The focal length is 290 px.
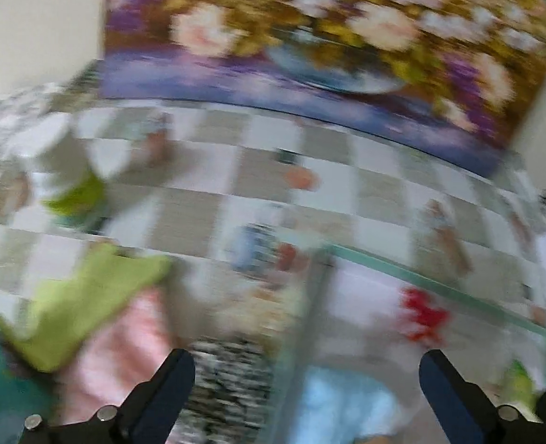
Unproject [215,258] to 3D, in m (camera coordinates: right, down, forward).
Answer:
(-0.048, 0.029, 0.236)

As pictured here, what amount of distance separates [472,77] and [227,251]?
36.2 cm

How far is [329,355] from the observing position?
198mm

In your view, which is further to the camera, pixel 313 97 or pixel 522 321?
pixel 313 97

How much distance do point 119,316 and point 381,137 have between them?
35.9 centimetres

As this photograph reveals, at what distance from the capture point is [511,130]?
1.007ft

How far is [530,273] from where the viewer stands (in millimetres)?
275

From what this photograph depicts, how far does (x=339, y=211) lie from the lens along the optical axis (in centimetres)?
27.8

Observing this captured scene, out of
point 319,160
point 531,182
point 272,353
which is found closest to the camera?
point 272,353

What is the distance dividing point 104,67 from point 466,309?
52.7cm

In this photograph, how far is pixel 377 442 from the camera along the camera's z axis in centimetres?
14.3

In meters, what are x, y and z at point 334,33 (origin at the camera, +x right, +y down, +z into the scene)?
(0.062, -0.221, 0.282)

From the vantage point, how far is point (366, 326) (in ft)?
0.703

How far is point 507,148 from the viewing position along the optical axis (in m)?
0.328

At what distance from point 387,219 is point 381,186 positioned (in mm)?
44

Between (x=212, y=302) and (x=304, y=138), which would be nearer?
(x=212, y=302)

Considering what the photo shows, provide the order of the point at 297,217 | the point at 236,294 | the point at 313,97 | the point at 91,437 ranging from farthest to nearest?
the point at 313,97 > the point at 297,217 > the point at 236,294 > the point at 91,437

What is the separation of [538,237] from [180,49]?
0.575 metres

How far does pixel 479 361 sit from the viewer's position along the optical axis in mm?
203

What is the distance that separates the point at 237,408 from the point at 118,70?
0.414m

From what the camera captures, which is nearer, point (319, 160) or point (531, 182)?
point (319, 160)

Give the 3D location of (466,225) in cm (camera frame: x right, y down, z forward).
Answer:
(22.9, -0.4, 29.5)

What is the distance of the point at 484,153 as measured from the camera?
0.344 metres
